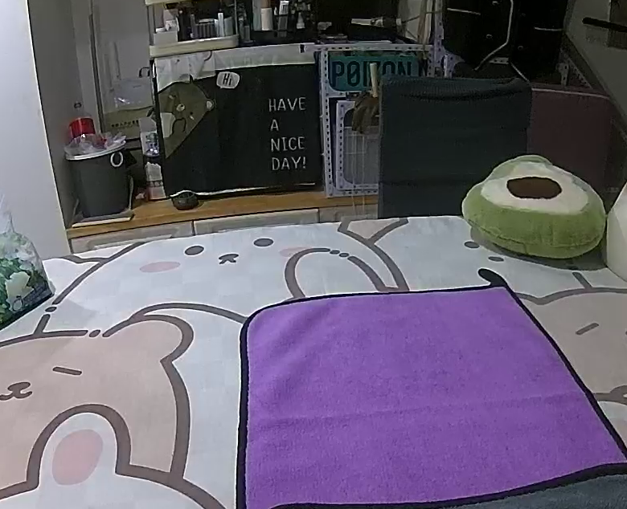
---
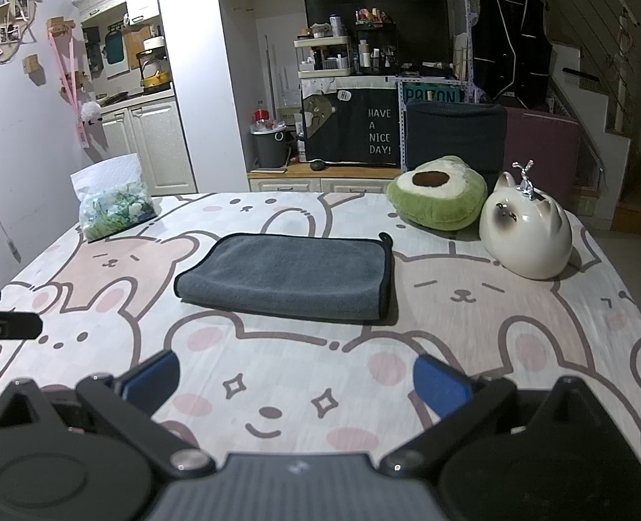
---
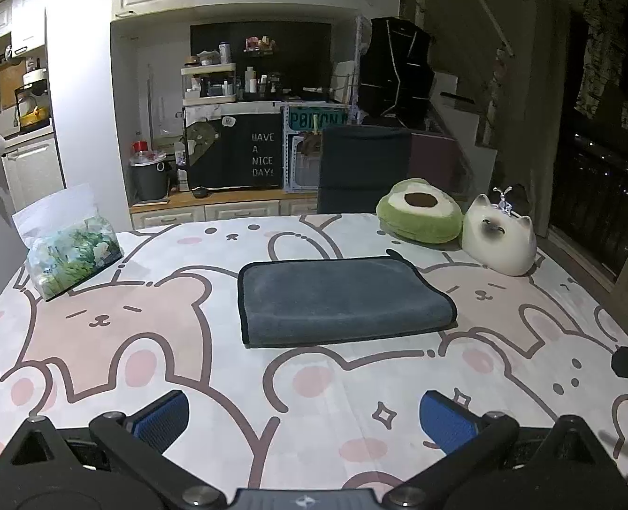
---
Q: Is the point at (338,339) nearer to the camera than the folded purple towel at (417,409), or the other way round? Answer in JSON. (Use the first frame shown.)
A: {"value": "folded purple towel at (417,409)"}
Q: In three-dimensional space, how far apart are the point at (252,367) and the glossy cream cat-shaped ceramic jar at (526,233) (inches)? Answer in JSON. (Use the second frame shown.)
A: {"value_in": 16.0}
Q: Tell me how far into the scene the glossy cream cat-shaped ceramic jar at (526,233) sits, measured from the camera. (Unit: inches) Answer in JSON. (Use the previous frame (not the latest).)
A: {"value_in": 17.9}
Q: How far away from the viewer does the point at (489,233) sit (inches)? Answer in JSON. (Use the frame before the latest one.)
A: {"value_in": 20.8}
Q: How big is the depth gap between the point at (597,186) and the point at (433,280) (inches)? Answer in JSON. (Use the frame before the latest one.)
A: {"value_in": 52.3}
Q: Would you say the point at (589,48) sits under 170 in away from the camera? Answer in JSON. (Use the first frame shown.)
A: {"value": true}
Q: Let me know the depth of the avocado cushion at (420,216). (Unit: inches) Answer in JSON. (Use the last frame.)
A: {"value_in": 25.2}
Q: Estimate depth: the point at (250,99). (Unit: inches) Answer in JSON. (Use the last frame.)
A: {"value_in": 78.6}
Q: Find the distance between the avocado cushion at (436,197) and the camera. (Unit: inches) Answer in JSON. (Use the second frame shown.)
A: {"value_in": 21.9}
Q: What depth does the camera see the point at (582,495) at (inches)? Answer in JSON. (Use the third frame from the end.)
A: {"value_in": 13.5}
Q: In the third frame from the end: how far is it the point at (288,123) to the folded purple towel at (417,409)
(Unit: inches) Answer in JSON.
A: {"value_in": 75.5}
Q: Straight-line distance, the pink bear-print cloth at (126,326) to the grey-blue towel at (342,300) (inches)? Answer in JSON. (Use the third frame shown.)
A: {"value_in": 12.2}
